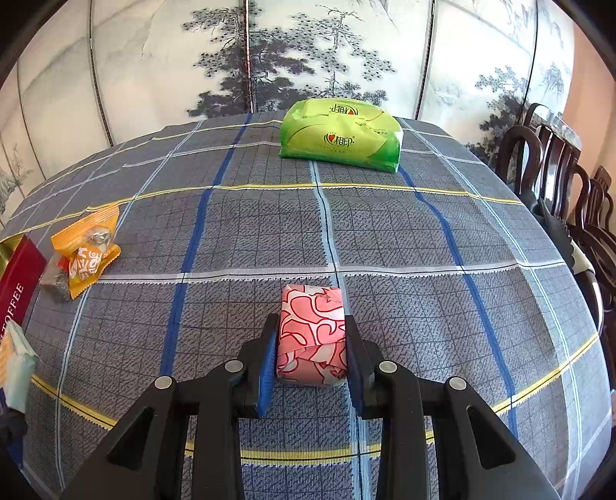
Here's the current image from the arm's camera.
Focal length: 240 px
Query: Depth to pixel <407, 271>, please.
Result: Around 15.6 cm.
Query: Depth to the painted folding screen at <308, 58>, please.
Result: Around 42.4 cm.
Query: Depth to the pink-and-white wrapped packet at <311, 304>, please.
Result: Around 11.0 cm.
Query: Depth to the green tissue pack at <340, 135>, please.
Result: Around 22.1 cm.
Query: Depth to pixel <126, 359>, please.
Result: Around 10.6 cm.
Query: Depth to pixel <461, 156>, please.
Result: Around 31.3 cm.
